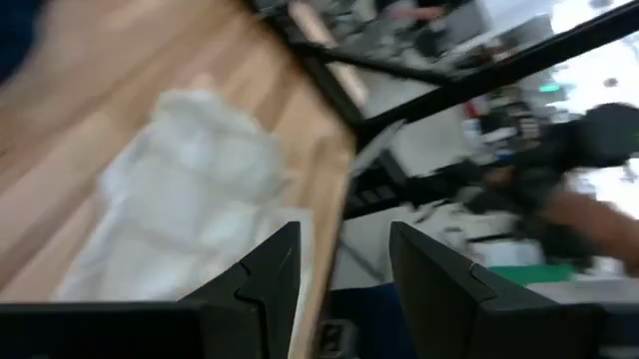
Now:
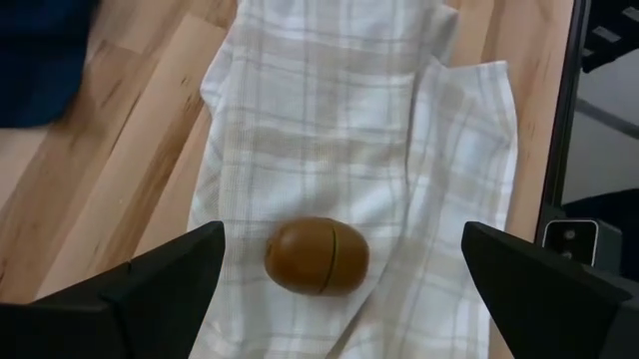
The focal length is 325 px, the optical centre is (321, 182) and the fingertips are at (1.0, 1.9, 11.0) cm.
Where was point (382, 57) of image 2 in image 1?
[245, 190]
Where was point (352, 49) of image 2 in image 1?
[227, 180]
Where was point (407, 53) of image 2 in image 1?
[259, 190]
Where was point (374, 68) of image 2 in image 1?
[238, 196]
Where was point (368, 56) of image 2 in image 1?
[237, 187]
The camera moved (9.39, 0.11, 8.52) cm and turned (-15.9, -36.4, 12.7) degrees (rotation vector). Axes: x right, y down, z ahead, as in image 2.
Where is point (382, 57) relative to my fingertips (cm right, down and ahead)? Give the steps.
Same point in image 1: (245, 190)
Lens distortion: small
With the camera's turn undone = (245, 190) rotated by (15.9, 36.4, -12.7) degrees = (454, 86)
Disparity in x = 454 - 382 = 72 px
Pixels from centre = 454 - 321 = 133 px
Depth = (focal length · move right - pixels from centre · move ahead) / disparity = (325 · 9.39 - 133 · 8.52) / 72 = (3051.75 - 1133.16) / 72 = 1918.59 / 72 = 26.6 cm
Right of the camera ≈ 5.1 cm
Down from the camera ≈ -10.4 cm
From the fingertips = (right, down, depth) - fingertips = (5.1, -10.4, 26.6) - (1.0, 1.9, 11.0) = (4.1, -12.3, 15.6) cm
Between the fingers? no
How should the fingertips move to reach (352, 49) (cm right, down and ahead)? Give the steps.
Same point in image 1: (227, 180)
Lens distortion: small
With the camera's turn undone = (227, 180) rotated by (15.9, 36.4, -12.7) degrees = (432, 81)
Disparity in x = 432 - 352 = 80 px
Pixels from centre = 432 - 321 = 111 px
Depth = (focal length · move right - pixels from centre · move ahead) / disparity = (325 · 9.39 - 111 · 8.52) / 80 = (3051.75 - 945.72) / 80 = 2106.03 / 80 = 26.3 cm
Right of the camera = (x - centre x) · depth / focal length = (352 - 321) · 26.3 / 325 = 2.5 cm
Down from the camera = (y - centre y) · depth / focal length = (49 - 182) · 26.3 / 325 = -10.8 cm
From the fingertips = (right, down, depth) - fingertips = (2.5, -10.8, 26.3) - (1.0, 1.9, 11.0) = (1.5, -12.7, 15.3) cm
Between the fingers? no
